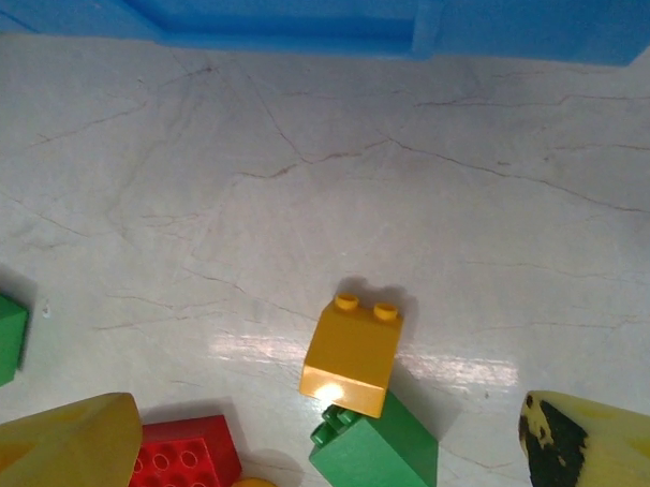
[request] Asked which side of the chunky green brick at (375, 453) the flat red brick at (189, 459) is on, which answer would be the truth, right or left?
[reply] left
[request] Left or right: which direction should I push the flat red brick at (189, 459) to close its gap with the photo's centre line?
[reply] right
